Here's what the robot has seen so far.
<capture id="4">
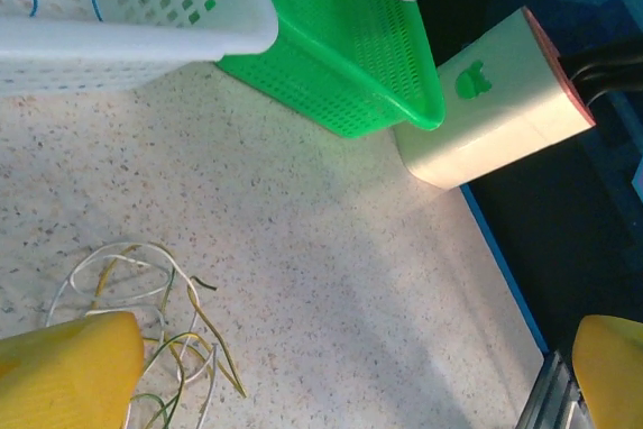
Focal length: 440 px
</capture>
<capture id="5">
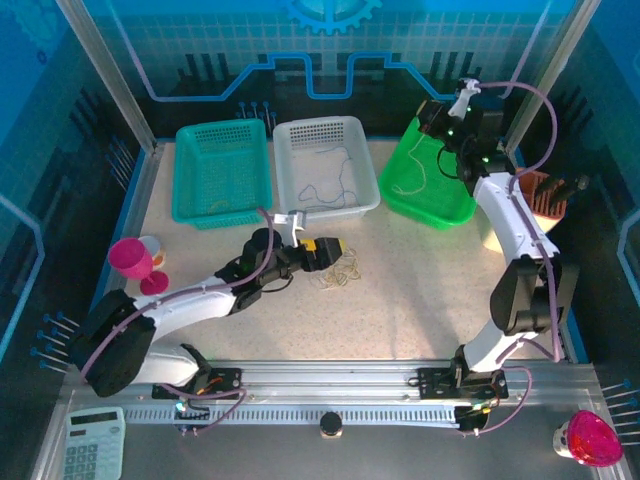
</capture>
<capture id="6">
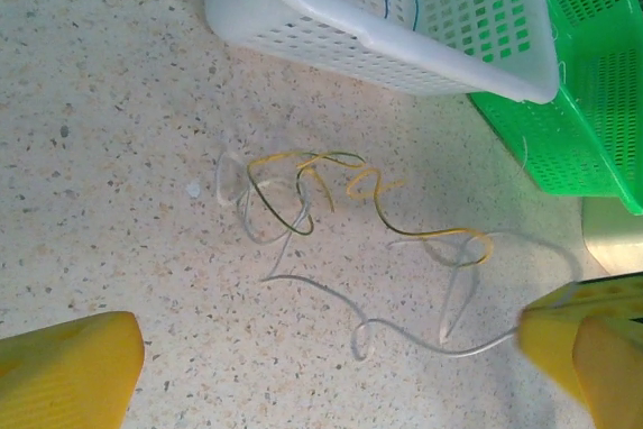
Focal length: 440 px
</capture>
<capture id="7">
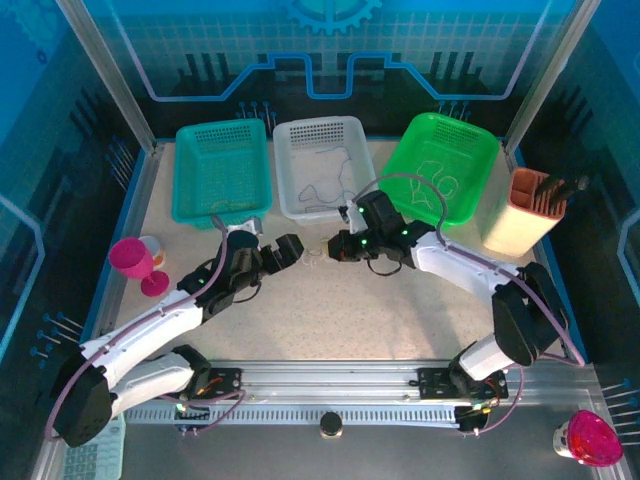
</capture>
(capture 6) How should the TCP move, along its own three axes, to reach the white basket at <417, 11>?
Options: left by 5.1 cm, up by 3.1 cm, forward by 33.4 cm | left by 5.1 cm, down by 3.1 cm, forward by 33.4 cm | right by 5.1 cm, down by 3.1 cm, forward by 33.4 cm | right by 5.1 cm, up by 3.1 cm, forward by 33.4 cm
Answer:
right by 5.1 cm, up by 3.1 cm, forward by 33.4 cm
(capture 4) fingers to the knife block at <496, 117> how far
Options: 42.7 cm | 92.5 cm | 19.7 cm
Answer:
42.7 cm
